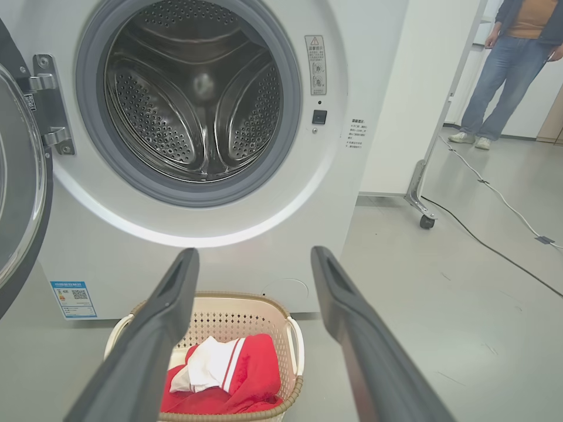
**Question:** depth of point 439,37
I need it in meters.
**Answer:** 0.957

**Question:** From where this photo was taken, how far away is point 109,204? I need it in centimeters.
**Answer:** 47.2

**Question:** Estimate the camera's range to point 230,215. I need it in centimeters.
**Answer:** 53.3

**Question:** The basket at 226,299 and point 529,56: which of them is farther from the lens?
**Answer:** point 529,56

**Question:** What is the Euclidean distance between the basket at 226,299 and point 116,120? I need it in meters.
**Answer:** 0.361

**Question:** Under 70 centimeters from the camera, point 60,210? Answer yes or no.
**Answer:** yes

